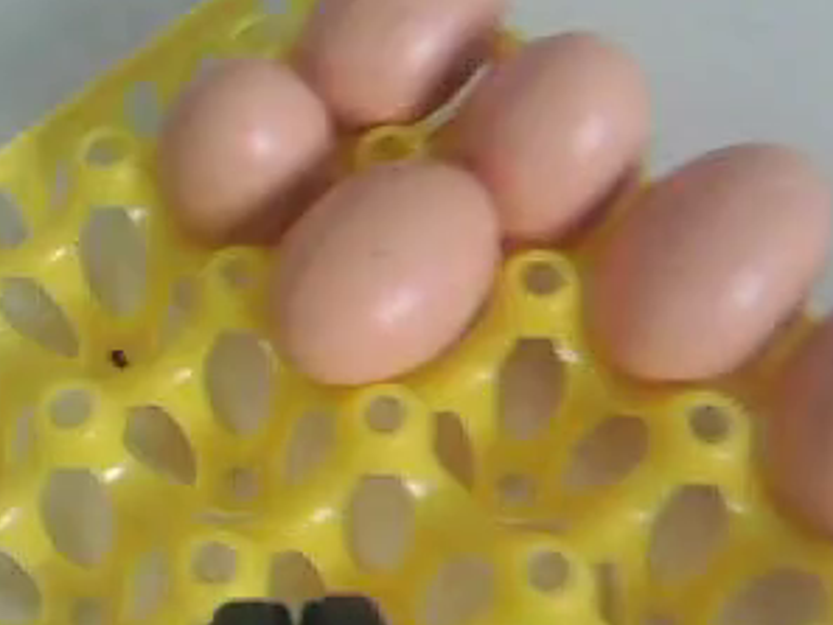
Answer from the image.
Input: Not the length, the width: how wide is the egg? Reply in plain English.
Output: About 5.1 cm.
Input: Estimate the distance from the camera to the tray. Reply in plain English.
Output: Somewhere near 29.0 cm.
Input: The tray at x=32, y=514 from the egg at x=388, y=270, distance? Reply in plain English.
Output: 9.0 cm
